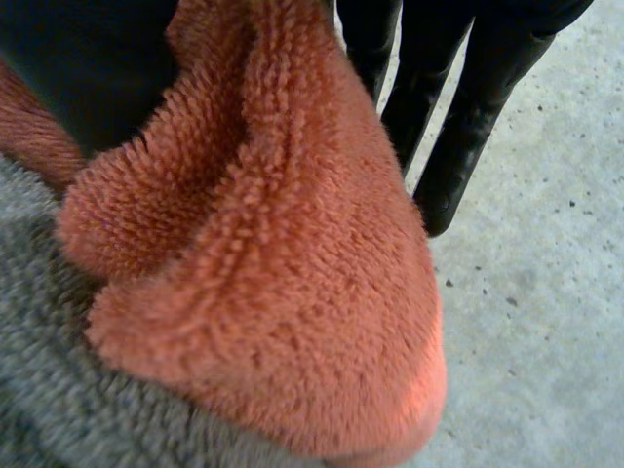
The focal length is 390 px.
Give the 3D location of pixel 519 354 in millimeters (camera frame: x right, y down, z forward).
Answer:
(242, 142, 438)

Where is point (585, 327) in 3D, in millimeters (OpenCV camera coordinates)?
(315, 110, 433)

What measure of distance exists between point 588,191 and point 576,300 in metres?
0.135

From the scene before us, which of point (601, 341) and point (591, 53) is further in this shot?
point (591, 53)

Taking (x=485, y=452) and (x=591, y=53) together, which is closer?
(x=485, y=452)

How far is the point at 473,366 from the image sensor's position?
44.4 centimetres

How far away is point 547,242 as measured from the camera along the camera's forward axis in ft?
1.510

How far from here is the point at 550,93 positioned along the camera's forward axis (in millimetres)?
502

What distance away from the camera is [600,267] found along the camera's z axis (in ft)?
1.458

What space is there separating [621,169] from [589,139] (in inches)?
2.00

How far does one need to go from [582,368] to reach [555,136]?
28.1 cm

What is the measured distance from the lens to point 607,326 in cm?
43.0

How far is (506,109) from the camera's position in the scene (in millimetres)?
504

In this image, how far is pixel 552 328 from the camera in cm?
43.9

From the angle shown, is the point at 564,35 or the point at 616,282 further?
the point at 564,35

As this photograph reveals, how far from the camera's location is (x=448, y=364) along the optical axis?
448 mm

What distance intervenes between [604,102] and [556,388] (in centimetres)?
36.1

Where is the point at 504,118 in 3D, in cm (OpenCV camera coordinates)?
(25.8, -14.8, 50.2)

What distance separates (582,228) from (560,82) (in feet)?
0.653

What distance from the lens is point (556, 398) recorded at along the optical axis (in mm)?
422

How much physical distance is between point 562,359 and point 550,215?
16.8 cm
